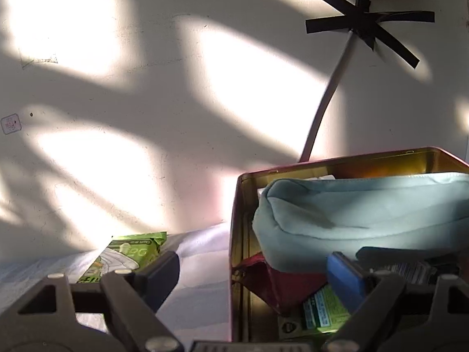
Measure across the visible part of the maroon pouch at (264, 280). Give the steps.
Physical size: about 6.1 cm
Edges: (239, 272), (309, 296)
Size in pixels = sqrt((309 - 239)^2 + (296 - 272)^2) = 74 px
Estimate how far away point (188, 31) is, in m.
0.333
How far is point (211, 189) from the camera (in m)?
0.427
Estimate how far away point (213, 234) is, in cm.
42.1
